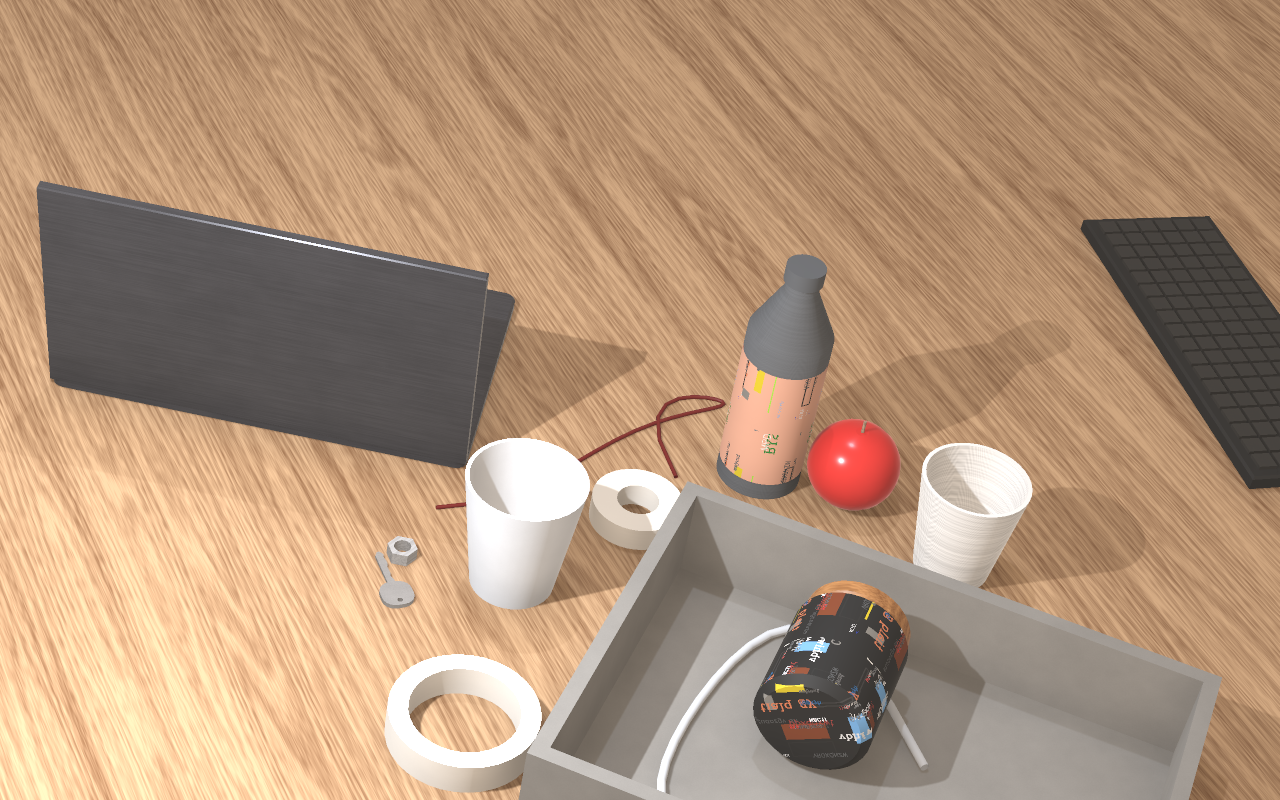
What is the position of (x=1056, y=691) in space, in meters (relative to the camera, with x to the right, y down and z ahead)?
(0.297, 0.208, 1.750)

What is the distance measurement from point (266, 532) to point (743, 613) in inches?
13.82

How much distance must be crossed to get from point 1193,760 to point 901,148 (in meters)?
0.839

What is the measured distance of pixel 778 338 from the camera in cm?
180.5

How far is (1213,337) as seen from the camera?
2.128 metres

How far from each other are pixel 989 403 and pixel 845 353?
12.6 cm

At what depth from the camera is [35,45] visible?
222.9cm

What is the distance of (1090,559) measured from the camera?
1897 millimetres

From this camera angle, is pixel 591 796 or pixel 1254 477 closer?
pixel 591 796

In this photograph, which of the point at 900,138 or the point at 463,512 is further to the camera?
the point at 900,138

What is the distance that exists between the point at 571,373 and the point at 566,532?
0.935ft

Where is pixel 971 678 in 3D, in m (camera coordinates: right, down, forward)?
(0.239, 0.201, 1.770)

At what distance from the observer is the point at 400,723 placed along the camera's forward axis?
5.329ft

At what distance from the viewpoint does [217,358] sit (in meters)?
1.817

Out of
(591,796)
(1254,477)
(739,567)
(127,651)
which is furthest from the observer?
(1254,477)

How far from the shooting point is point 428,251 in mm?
2076

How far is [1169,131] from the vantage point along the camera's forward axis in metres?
2.415

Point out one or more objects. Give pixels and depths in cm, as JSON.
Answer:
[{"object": "bottle", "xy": [778, 386], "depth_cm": 182.3}]
